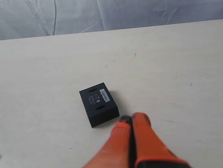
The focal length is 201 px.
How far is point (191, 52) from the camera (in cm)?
51.0
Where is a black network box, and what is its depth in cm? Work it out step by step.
Position in the image: (98, 103)
Endpoints: (85, 109), (113, 99)
Size in the image = √((113 - 85)² + (109 - 99)²) = 30 px
Actual size ≈ 5.3 cm
Depth = focal length × actual size / size in the image = 201 × 5.3 / 30 = 35.5 cm
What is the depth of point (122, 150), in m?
0.08
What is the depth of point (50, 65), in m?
0.55
